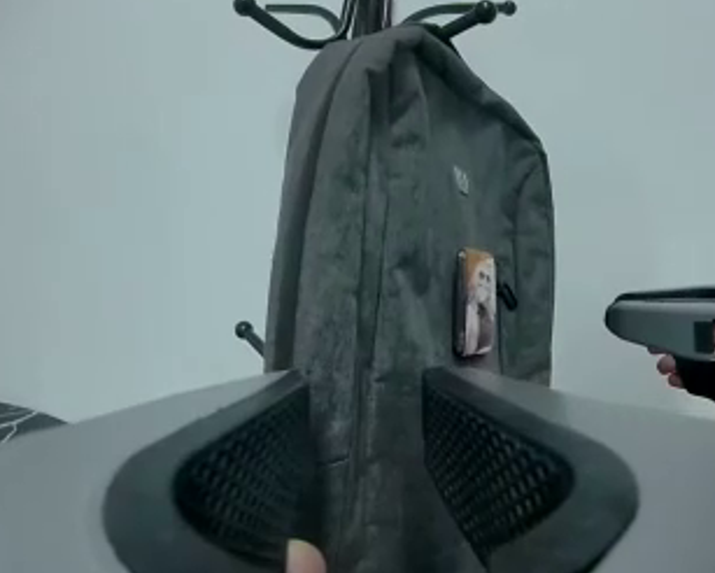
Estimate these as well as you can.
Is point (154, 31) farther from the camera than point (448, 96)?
yes
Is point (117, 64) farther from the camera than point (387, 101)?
yes
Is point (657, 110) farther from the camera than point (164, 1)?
no
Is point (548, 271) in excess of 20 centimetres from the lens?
yes
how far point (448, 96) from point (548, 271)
20.1 centimetres
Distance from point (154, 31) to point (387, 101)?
77.7 centimetres
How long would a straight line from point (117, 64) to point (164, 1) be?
18.5 centimetres
